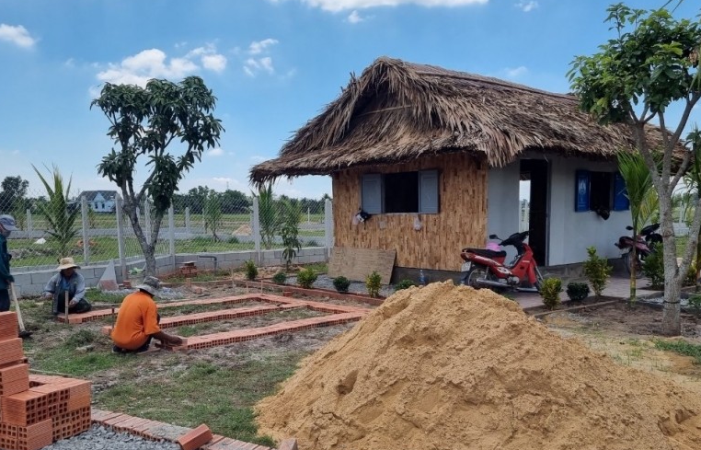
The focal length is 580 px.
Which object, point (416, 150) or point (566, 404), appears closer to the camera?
point (566, 404)

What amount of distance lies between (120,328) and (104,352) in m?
0.42

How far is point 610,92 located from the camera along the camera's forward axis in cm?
719

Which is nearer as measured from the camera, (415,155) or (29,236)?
(415,155)

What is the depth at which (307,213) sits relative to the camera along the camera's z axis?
21116 mm

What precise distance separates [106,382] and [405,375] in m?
3.17

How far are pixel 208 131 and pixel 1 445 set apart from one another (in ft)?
29.8

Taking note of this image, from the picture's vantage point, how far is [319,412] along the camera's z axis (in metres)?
4.22

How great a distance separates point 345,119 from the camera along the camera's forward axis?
1282 centimetres

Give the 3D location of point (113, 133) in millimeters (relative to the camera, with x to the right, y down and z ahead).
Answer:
(-4830, -1853, 11899)

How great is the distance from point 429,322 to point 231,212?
12523 millimetres

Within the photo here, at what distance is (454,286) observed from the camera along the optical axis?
515 cm

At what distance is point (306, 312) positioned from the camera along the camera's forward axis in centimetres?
946

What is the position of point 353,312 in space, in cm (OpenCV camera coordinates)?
(5, 138, 915)

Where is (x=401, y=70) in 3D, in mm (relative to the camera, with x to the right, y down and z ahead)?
(1006, -3049, 11599)

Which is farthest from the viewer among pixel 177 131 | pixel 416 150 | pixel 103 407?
pixel 177 131

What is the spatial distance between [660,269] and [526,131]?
3929 mm

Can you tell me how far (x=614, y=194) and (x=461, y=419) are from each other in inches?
432

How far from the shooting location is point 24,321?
834 centimetres

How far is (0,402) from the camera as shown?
396 cm

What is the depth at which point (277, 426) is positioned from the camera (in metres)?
4.36

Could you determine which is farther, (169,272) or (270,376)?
(169,272)

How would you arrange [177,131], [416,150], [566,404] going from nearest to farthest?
[566,404] < [416,150] < [177,131]
